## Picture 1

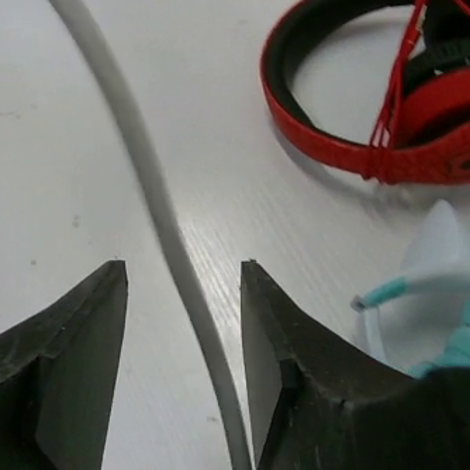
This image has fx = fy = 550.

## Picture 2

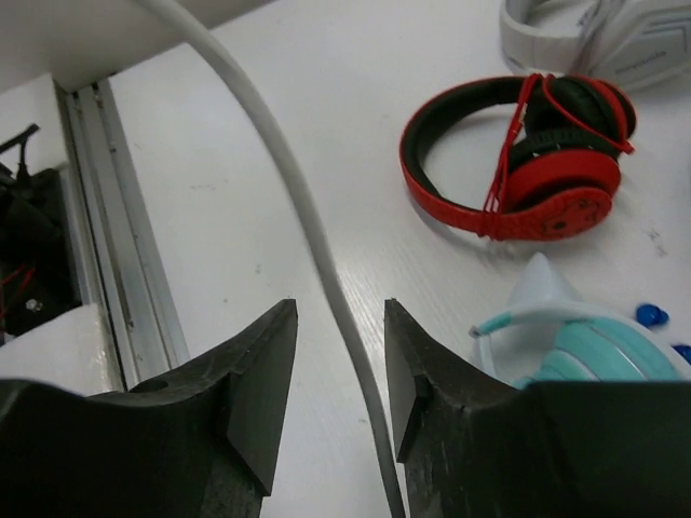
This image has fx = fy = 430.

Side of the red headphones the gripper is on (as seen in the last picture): left
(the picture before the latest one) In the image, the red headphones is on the right.
